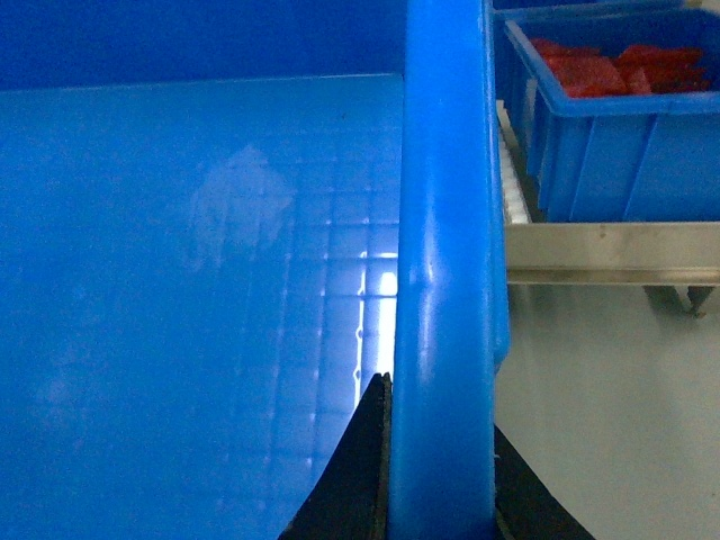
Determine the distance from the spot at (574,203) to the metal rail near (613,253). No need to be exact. 10 cm
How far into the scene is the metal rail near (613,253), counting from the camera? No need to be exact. 62 cm
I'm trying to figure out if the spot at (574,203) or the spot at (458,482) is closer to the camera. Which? the spot at (458,482)
